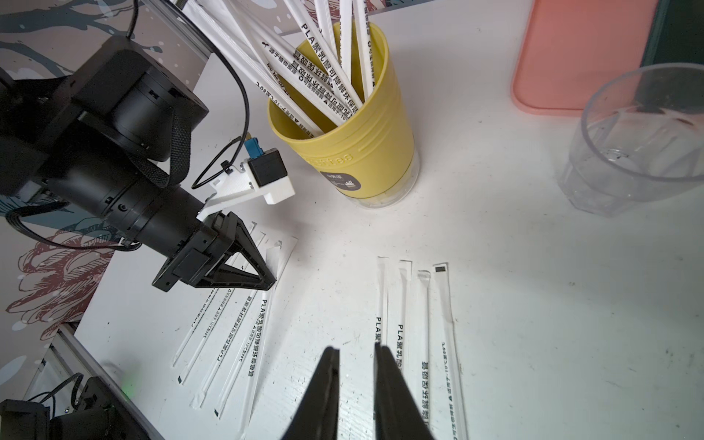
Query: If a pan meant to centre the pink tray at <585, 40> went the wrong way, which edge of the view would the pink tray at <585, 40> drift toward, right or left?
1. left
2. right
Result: 2. right
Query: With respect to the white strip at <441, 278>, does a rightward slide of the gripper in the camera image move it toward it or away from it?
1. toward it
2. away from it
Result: 1. toward it
